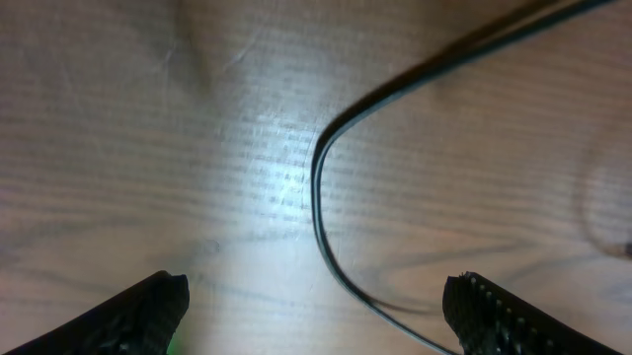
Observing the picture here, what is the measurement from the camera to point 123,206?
148 millimetres

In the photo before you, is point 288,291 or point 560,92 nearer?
point 560,92

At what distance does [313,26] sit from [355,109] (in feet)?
0.12

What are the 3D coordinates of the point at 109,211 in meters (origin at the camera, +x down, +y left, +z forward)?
(0.016, 0.098, 0.149)

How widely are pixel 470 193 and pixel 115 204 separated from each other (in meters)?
0.17

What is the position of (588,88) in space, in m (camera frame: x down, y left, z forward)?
(-0.037, -0.111, 0.131)

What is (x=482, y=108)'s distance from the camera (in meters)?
0.13

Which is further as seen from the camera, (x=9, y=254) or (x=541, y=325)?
(x=9, y=254)

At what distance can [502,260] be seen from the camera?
200 millimetres

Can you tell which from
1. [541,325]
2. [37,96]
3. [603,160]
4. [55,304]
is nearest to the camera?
[541,325]

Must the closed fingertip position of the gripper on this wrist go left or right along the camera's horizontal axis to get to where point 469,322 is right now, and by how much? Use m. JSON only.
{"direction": "right", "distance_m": 0.043}

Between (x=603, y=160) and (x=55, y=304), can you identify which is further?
(x=55, y=304)

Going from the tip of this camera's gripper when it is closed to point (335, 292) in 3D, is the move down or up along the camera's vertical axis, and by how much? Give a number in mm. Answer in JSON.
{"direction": "down", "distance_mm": 40}

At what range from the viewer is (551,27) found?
0.374 feet

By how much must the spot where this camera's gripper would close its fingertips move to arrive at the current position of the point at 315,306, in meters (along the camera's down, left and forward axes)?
(0.052, 0.001, 0.118)

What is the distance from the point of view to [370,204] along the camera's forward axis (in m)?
0.16

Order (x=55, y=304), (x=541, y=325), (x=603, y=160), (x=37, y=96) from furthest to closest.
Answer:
1. (x=55, y=304)
2. (x=603, y=160)
3. (x=37, y=96)
4. (x=541, y=325)

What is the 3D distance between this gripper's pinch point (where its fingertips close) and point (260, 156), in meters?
0.07

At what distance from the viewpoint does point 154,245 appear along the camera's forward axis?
16.6cm

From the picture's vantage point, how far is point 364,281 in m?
0.20

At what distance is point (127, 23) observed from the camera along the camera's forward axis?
10.3cm

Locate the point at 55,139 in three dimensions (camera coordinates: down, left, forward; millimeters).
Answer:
(-15, 104, 125)

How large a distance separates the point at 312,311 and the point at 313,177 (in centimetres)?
11.4

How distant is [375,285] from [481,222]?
0.07 metres

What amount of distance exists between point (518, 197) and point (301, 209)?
11.3 centimetres

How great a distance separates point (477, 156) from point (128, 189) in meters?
0.16

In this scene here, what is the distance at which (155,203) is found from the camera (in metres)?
0.15
